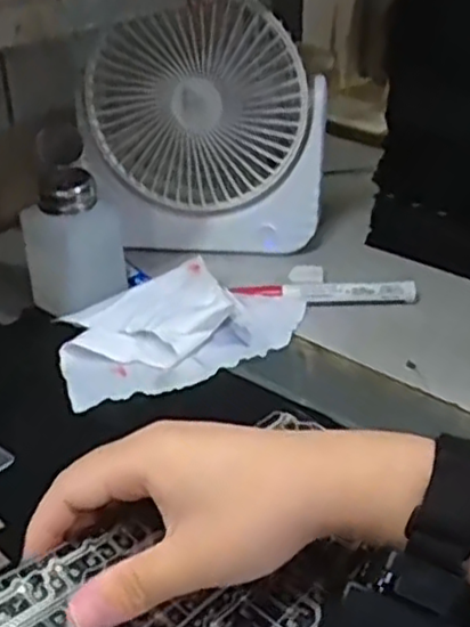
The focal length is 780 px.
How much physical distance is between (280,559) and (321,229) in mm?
427

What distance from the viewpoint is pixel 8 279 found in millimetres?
613

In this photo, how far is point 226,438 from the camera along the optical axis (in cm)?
33.3

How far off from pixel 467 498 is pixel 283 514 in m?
0.073

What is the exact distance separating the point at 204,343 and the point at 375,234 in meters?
0.213

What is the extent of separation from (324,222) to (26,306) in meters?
0.269

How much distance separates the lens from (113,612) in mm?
298

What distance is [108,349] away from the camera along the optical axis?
0.531 m

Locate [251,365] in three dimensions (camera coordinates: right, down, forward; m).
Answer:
(0.011, 0.035, 0.527)

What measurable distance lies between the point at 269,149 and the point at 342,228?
114 mm

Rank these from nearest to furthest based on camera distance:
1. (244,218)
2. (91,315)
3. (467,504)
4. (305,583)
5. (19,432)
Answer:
(467,504) < (305,583) < (19,432) < (91,315) < (244,218)

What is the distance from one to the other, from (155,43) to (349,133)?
432mm

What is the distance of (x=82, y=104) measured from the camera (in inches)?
24.01

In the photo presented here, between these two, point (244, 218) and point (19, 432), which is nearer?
point (19, 432)

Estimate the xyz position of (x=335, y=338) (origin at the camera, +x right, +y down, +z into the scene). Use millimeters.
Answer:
(72, 18, 553)

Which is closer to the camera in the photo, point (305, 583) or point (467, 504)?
point (467, 504)

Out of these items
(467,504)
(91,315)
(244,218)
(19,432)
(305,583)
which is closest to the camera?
(467,504)

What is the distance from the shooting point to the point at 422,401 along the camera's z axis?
1.627ft

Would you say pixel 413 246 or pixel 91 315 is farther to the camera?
pixel 413 246

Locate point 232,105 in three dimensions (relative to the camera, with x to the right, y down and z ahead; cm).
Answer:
(-0.2, -15.9, 60.8)

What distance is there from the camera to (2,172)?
723mm

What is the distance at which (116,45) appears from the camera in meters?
0.594

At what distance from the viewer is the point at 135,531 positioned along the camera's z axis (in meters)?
0.364
